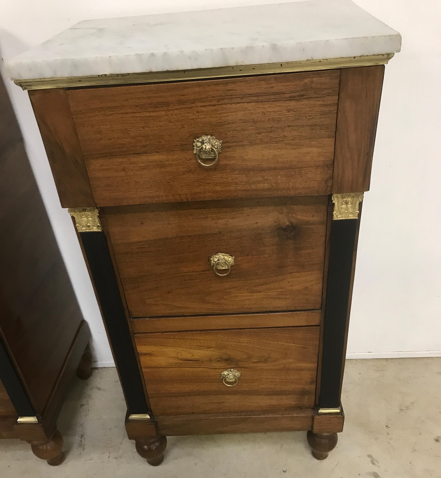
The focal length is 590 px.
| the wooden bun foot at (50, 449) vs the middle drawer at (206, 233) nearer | The middle drawer. |
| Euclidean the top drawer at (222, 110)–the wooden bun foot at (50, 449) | 77 centimetres. |
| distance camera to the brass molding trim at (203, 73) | 78 centimetres. |
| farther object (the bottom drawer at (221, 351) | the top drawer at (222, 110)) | The bottom drawer. |
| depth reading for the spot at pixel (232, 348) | 102 centimetres. |
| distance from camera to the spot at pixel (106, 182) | 85 centimetres. |
